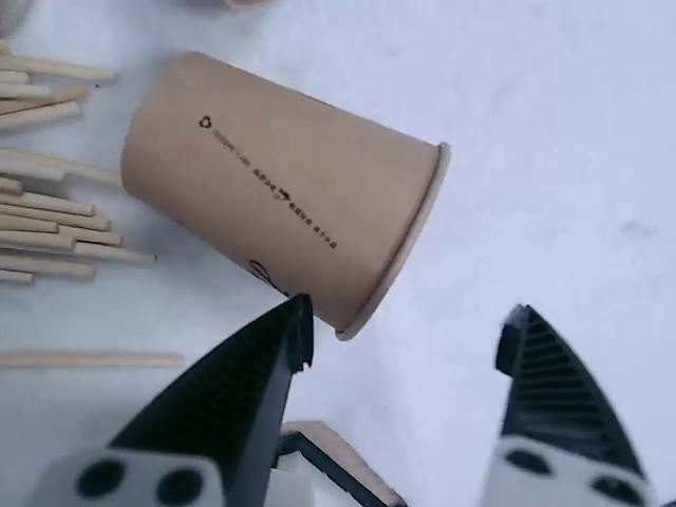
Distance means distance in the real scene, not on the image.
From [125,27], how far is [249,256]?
10.7cm

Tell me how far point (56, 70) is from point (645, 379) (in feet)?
0.91

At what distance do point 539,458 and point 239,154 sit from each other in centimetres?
10.4

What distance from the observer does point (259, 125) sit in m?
0.14

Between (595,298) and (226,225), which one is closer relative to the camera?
(226,225)

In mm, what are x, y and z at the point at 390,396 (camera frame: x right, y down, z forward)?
(26, 67, 214)

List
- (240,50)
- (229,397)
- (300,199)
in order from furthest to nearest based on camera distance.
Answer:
(240,50) > (300,199) > (229,397)

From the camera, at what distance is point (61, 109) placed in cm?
18.2

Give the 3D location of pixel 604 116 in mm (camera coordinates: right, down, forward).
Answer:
(110, -53, 195)

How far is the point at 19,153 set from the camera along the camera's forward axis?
0.595ft

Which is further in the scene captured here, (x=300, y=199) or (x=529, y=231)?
(x=529, y=231)

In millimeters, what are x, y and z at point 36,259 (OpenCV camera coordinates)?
(-119, 5, 194)

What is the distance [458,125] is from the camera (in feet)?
0.64

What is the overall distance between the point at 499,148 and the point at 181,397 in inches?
6.18

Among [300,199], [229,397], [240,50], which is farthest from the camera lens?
[240,50]

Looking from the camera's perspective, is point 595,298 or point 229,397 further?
point 595,298

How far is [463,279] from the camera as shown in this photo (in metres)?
0.20

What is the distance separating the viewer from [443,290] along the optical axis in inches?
8.10

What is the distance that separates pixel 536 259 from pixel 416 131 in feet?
0.24

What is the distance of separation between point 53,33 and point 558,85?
0.643 ft

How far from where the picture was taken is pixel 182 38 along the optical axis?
18.3 centimetres

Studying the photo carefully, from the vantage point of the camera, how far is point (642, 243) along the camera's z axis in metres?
0.21

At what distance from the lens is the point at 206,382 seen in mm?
99
